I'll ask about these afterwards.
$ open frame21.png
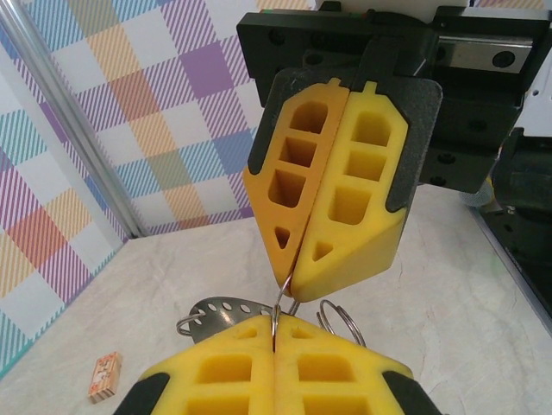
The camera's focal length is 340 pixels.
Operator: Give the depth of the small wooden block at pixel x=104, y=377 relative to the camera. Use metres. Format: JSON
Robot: {"value_m": 0.420}
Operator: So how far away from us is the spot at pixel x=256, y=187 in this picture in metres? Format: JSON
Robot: {"value_m": 0.104}
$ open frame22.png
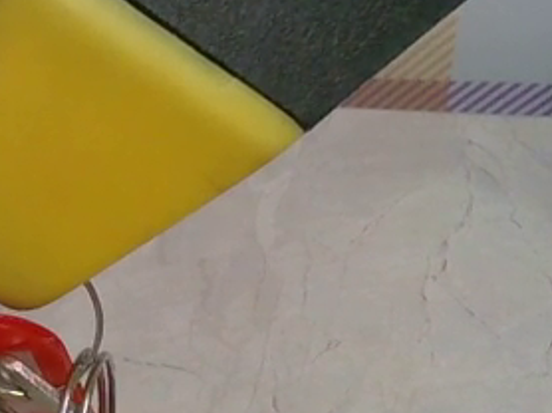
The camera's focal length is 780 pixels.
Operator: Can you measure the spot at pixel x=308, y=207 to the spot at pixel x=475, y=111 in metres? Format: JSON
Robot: {"value_m": 0.243}
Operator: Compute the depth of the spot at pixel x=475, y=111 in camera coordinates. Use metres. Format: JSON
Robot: {"value_m": 0.708}
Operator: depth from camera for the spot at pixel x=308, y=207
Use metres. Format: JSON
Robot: {"value_m": 0.530}
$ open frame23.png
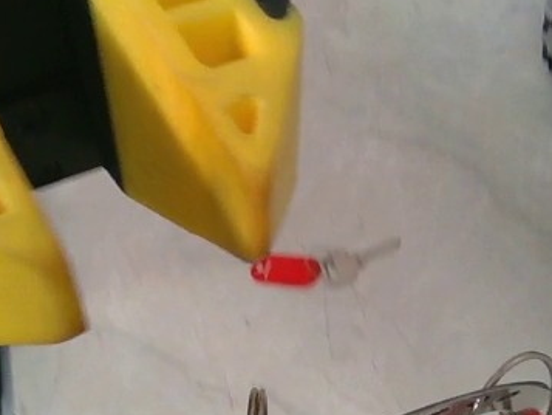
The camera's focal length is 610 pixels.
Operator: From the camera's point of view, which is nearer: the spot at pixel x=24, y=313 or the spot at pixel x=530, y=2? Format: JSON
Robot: {"value": "spot at pixel x=24, y=313"}
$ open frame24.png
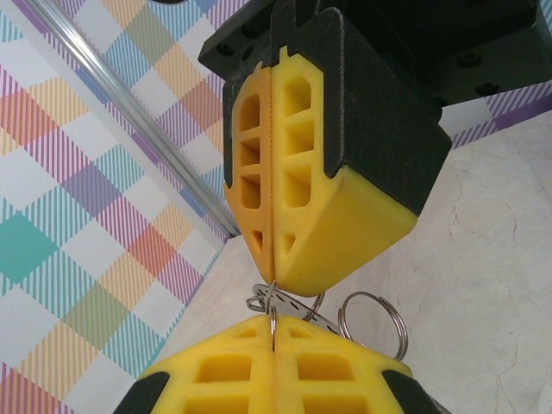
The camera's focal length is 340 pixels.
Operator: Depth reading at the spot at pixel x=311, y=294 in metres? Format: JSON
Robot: {"value_m": 0.097}
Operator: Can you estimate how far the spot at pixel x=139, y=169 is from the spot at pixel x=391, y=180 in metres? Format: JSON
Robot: {"value_m": 0.791}
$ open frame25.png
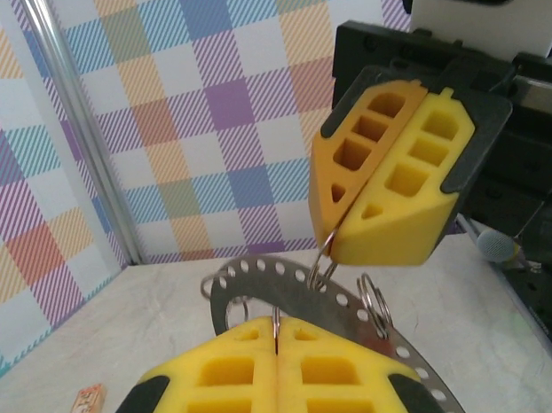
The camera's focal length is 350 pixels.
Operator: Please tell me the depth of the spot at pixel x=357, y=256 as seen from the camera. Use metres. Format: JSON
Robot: {"value_m": 0.109}
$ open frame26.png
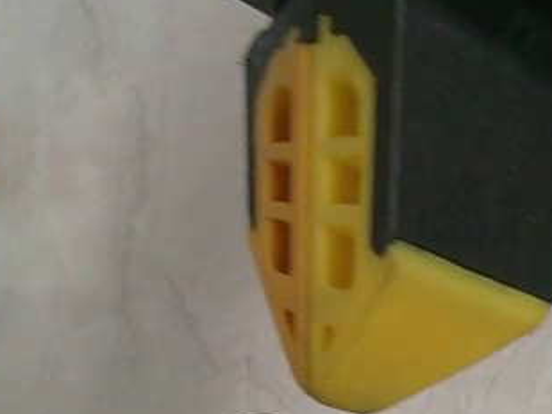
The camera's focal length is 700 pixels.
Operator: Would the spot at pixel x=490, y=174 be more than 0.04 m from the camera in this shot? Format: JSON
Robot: {"value": true}
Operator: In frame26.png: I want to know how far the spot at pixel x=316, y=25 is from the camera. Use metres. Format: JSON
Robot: {"value_m": 0.121}
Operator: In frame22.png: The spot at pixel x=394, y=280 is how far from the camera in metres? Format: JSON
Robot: {"value_m": 0.468}
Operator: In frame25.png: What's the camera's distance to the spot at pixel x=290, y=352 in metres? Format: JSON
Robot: {"value_m": 0.071}
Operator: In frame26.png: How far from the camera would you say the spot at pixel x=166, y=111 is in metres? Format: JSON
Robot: {"value_m": 0.443}
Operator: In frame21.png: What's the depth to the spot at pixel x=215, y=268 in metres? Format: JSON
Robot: {"value_m": 0.591}
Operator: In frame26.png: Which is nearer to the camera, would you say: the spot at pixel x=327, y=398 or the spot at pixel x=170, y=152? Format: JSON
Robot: {"value": "spot at pixel x=327, y=398"}
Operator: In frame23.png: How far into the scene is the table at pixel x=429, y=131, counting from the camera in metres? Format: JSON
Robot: {"value_m": 0.437}
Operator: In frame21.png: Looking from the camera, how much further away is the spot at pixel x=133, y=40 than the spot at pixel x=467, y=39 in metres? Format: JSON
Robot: {"value_m": 0.560}
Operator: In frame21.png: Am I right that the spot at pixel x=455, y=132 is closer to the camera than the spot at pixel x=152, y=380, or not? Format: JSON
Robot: {"value": false}
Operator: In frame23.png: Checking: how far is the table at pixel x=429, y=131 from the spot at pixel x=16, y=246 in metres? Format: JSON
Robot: {"value_m": 0.398}
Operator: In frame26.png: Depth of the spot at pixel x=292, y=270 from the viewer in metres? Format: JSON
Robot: {"value_m": 0.126}
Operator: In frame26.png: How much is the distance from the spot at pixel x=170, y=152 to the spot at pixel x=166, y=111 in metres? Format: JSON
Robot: {"value_m": 0.031}
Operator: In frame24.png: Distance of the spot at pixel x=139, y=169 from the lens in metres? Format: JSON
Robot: {"value_m": 0.794}
